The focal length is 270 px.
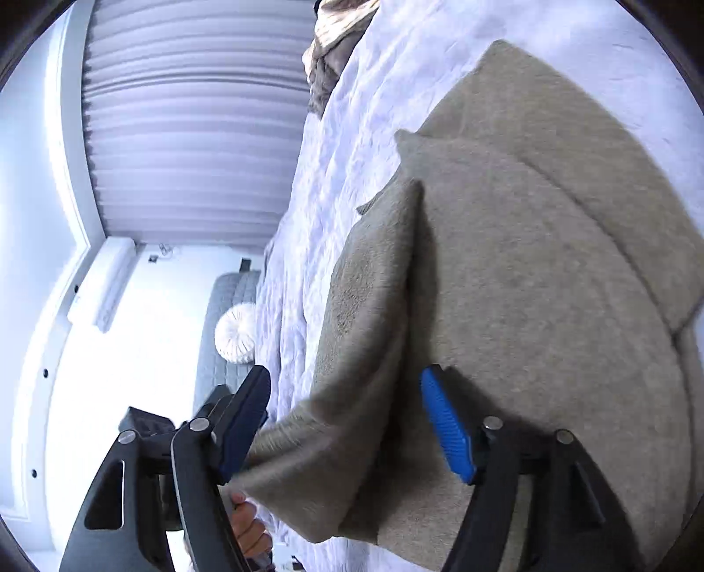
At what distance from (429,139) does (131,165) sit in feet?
7.429

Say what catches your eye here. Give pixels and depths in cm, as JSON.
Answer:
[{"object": "sweater", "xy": [550, 286], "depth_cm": 7.1}]

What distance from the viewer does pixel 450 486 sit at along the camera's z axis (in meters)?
0.096

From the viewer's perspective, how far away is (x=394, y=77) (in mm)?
169

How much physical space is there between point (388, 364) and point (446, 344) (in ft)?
0.114

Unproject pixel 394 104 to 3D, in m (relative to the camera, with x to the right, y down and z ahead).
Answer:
(0.042, -0.162, 0.179)

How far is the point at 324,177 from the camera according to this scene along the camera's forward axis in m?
0.404

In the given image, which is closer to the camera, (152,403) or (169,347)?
(152,403)

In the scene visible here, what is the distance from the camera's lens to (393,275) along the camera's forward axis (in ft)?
0.487

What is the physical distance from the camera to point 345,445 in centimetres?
12.5

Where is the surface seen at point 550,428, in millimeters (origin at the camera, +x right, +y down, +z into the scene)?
(69, 43, 63)

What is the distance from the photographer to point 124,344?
145.3 centimetres

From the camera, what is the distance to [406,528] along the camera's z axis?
0.110m

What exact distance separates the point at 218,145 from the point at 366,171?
1743mm

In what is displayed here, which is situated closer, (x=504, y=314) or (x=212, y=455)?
(x=212, y=455)

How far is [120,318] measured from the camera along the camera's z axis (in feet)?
5.114

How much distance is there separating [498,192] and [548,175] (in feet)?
0.092

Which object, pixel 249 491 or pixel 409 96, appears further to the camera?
pixel 409 96
